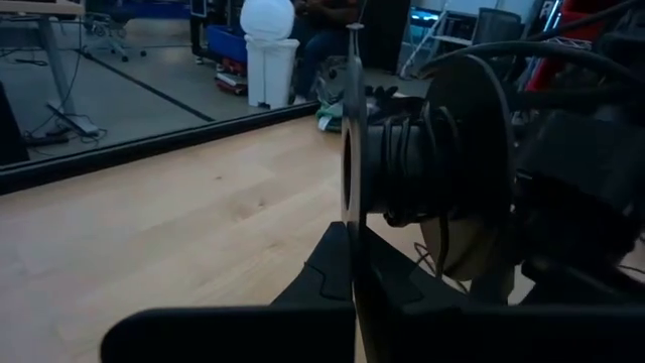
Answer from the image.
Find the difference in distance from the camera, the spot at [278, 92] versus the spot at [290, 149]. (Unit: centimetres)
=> around 232.0 cm
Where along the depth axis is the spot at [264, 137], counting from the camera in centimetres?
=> around 49.2 cm
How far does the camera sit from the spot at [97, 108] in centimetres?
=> around 250.9 cm
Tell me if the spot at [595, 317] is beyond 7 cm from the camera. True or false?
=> false
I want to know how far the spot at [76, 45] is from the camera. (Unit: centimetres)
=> around 345.4 cm
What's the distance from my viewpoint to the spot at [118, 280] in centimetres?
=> around 24.0 cm
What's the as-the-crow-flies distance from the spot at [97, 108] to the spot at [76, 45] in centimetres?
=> around 157.8 cm
